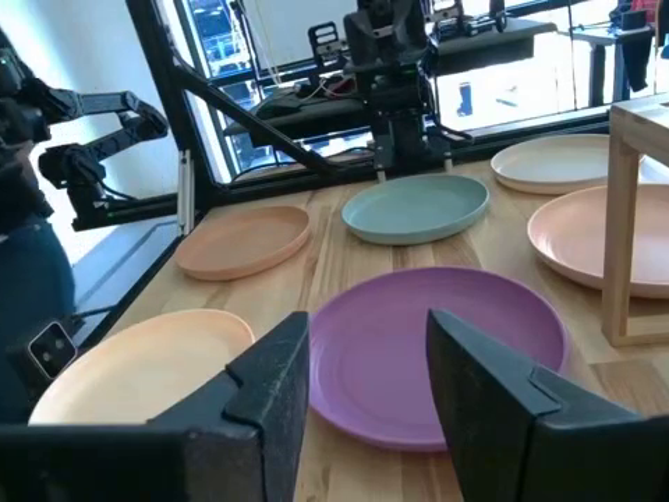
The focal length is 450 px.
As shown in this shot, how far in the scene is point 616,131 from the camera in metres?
0.266

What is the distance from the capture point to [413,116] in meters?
0.714

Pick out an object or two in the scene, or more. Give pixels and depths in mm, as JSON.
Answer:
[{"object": "purple plate", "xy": [382, 349], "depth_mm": 375}]

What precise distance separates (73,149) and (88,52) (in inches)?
93.11

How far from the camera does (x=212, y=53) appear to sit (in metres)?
3.546

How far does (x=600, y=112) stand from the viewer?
2.520 feet

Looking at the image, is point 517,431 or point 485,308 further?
point 485,308

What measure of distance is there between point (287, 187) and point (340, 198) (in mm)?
123

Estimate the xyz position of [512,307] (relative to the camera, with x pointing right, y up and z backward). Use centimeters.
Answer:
(14.2, -4.5, -36.4)

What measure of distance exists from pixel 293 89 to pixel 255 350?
123.4 centimetres

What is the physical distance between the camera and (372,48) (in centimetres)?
53.0

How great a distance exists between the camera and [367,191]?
655 millimetres

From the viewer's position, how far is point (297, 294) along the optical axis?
48.1 centimetres

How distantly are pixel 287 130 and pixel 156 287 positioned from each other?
2.113ft

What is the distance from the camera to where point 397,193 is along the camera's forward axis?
652 mm

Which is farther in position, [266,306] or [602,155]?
[602,155]

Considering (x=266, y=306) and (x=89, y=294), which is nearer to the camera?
(x=266, y=306)

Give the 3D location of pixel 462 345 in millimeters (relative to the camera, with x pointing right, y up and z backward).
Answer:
(23, -17, -84)
